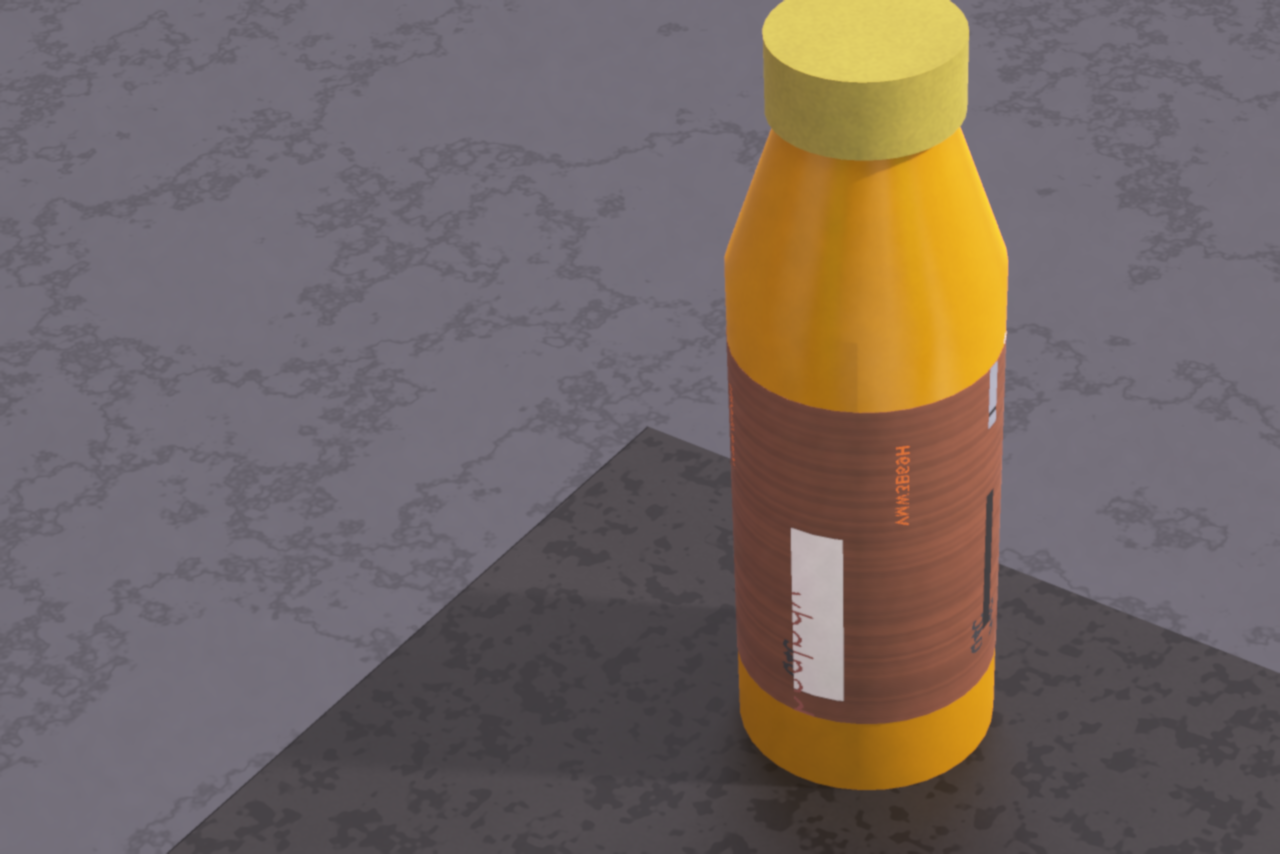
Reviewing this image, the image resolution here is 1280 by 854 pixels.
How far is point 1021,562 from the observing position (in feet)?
6.196

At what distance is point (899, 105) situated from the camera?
421 millimetres

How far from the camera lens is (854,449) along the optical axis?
1.475 ft

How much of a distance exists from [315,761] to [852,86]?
0.160 meters

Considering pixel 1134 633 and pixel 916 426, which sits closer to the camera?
pixel 916 426

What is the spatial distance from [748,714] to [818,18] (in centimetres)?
12.8

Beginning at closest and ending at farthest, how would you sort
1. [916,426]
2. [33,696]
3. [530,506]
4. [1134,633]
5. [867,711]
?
[916,426]
[867,711]
[1134,633]
[33,696]
[530,506]

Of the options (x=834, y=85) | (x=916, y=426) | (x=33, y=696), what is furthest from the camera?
(x=33, y=696)

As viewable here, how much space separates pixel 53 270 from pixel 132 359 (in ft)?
0.463

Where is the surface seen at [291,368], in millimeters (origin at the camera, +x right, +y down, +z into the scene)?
(-247, -41, 2096)

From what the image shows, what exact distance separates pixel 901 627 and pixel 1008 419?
5.095 feet

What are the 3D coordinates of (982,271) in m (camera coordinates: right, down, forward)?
(0.051, -0.023, 0.442)

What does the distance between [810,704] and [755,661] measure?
0.040 feet

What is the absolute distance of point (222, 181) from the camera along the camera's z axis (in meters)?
2.301

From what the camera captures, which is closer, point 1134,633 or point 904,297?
point 904,297

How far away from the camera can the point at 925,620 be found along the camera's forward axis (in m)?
0.472

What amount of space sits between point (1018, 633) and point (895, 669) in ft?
0.172

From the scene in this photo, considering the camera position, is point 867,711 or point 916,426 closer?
point 916,426

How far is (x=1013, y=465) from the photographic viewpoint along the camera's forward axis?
196.9cm

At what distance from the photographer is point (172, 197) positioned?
7.498 ft

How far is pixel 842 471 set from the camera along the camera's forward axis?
0.452 m

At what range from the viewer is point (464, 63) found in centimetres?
243.0

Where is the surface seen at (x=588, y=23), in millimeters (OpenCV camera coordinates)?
(-43, -338, 2473)
